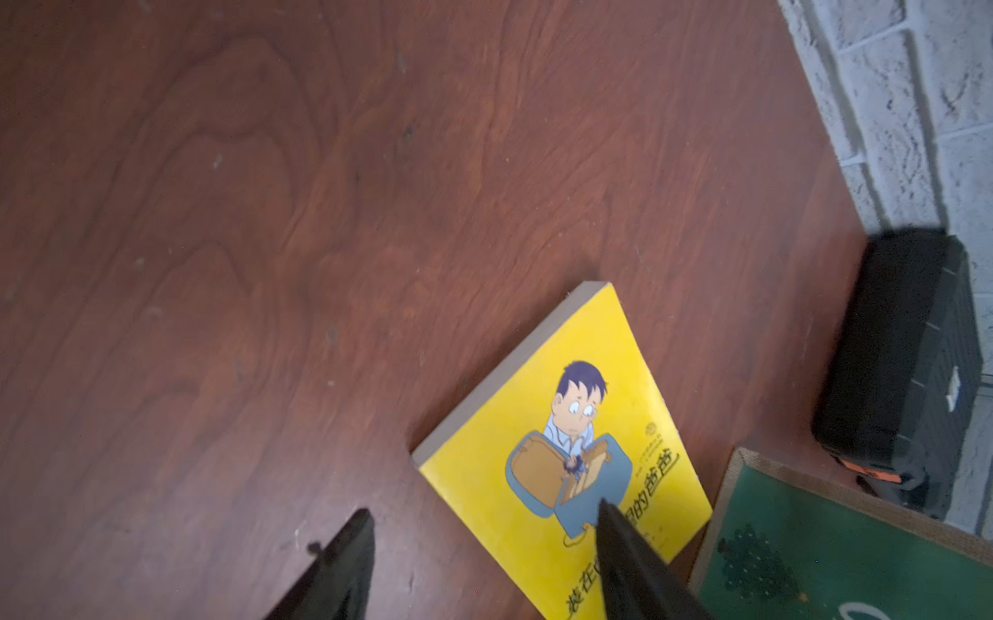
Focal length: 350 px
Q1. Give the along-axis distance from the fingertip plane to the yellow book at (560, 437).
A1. 88 mm

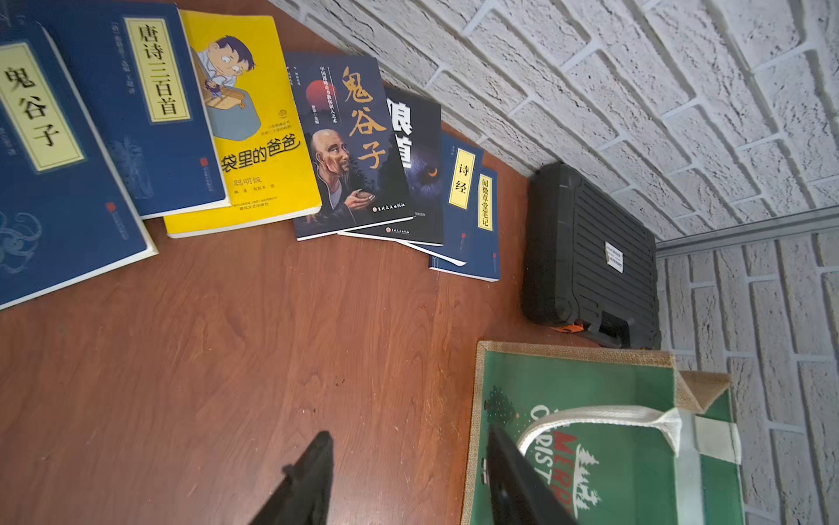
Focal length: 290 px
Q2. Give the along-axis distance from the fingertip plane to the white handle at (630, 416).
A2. 110 mm

